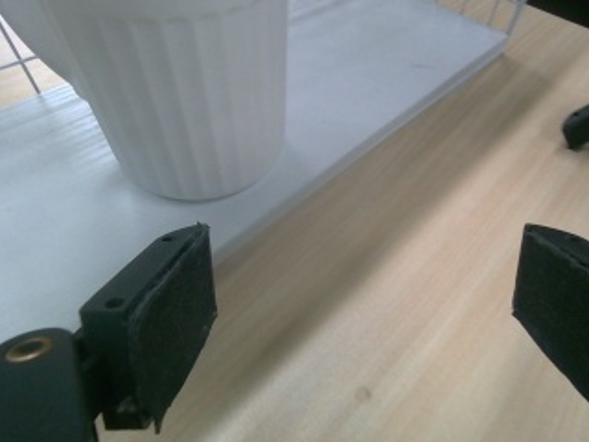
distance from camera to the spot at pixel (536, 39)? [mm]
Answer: approximately 329 millimeters
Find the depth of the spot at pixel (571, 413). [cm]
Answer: approximately 14.7 centimeters
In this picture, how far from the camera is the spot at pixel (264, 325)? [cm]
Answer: approximately 16.9 centimeters
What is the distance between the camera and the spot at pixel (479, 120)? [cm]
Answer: approximately 25.9 centimeters
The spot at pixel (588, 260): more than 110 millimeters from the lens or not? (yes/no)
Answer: no
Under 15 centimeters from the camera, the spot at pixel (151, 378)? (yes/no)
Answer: yes
